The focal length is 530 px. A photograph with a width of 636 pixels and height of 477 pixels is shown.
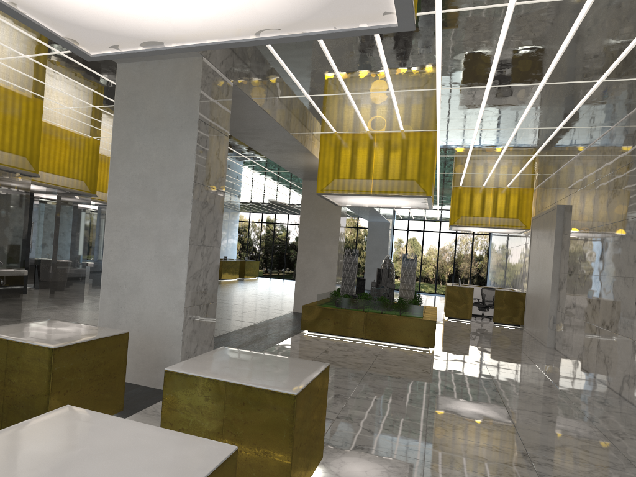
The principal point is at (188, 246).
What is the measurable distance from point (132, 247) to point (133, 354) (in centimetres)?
178

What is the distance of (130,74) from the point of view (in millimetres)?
8973

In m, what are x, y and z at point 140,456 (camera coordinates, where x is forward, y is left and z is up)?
(2.94, 0.27, -1.16)

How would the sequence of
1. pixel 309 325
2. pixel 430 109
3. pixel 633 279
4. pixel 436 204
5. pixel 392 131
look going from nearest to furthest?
1. pixel 633 279
2. pixel 430 109
3. pixel 392 131
4. pixel 309 325
5. pixel 436 204

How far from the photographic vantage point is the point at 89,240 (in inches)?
1079

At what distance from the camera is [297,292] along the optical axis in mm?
21512

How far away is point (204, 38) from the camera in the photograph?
15.1 feet

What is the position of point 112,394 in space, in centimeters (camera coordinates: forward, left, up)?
(676, 98, -188)

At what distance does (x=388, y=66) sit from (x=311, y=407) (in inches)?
279

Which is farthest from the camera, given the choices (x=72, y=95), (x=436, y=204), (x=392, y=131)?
(x=436, y=204)

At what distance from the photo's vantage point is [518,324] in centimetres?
2228

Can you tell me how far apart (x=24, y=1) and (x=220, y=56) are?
5366 millimetres

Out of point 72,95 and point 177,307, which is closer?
point 177,307

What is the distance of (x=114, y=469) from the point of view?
8.99ft

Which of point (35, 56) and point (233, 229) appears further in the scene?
point (233, 229)

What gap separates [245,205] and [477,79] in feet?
104

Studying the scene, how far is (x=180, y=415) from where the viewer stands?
499 centimetres

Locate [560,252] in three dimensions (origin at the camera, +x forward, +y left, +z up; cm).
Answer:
(1682, -1178, -19)

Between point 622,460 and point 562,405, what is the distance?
9.49ft

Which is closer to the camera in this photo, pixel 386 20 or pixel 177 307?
pixel 386 20

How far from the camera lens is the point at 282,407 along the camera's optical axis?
4582 millimetres

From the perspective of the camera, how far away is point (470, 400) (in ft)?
30.8

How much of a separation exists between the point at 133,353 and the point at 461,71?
7.77 meters
